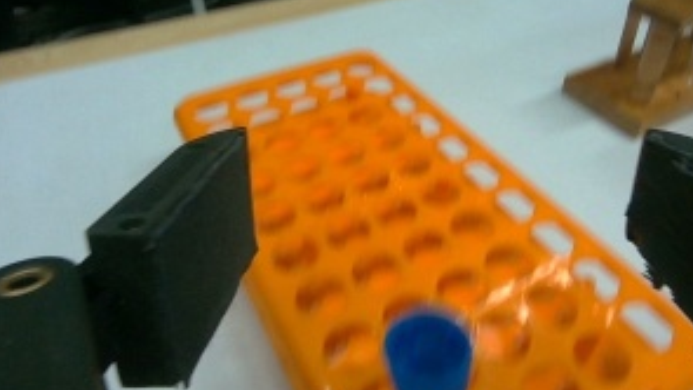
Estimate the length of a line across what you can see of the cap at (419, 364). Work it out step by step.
Actual size ≈ 1.5 cm
Endpoints: (386, 364), (473, 364)
Apparent size = 473 - 386 = 87 px
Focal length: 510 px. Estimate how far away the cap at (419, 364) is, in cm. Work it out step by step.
Distance = focal length × actual size / apparent size = 510 × 1.5 / 87 = 8.8 cm
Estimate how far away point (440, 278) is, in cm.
18.8
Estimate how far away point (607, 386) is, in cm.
15.6
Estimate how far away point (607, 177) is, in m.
0.306
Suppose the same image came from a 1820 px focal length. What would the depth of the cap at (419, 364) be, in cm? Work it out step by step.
Distance = focal length × actual size / apparent size = 1820 × 1.5 / 87 = 31.4 cm
